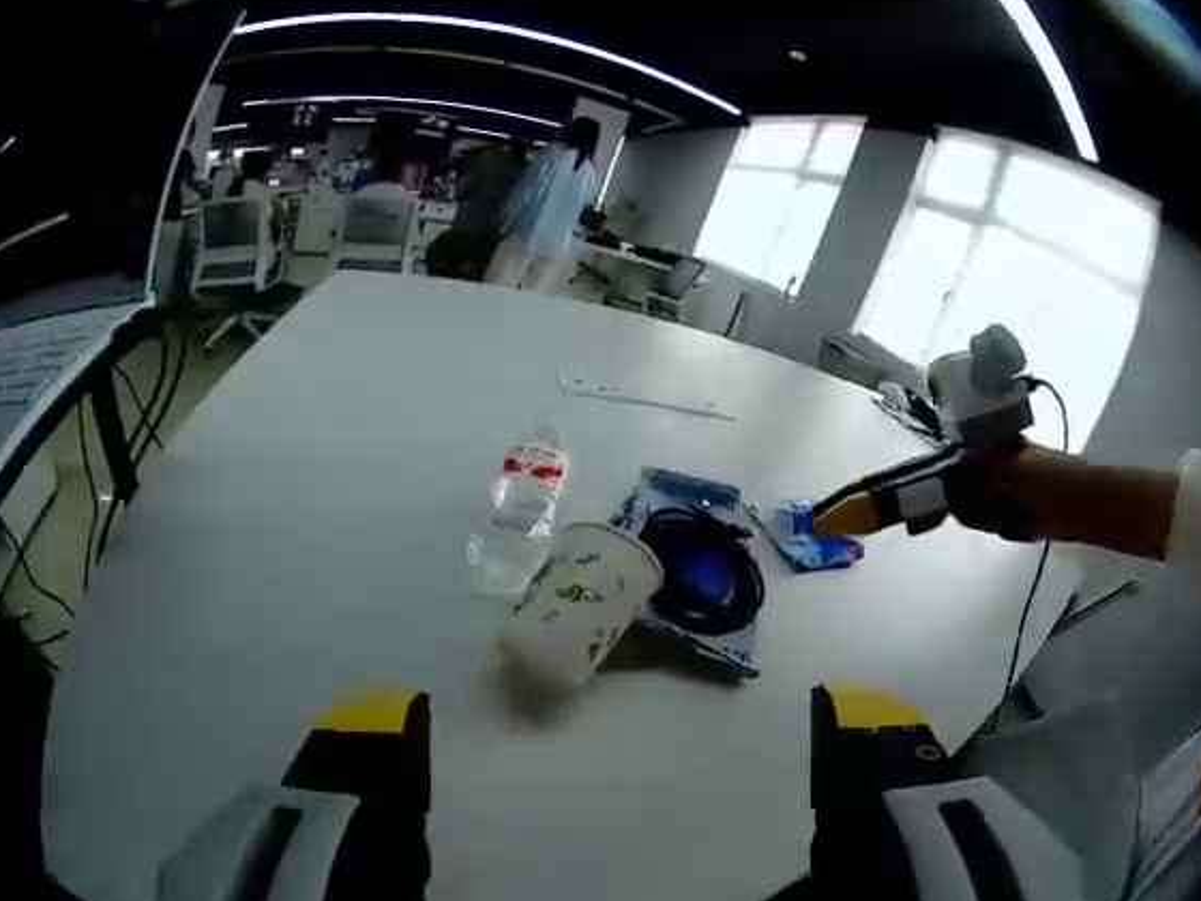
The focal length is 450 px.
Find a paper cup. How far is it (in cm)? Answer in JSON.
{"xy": [599, 575], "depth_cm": 23.1}
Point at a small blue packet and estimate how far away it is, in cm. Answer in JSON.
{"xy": [786, 522], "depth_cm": 43.1}
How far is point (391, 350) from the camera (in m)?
0.539
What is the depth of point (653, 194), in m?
5.130
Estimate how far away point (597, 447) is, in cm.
49.0
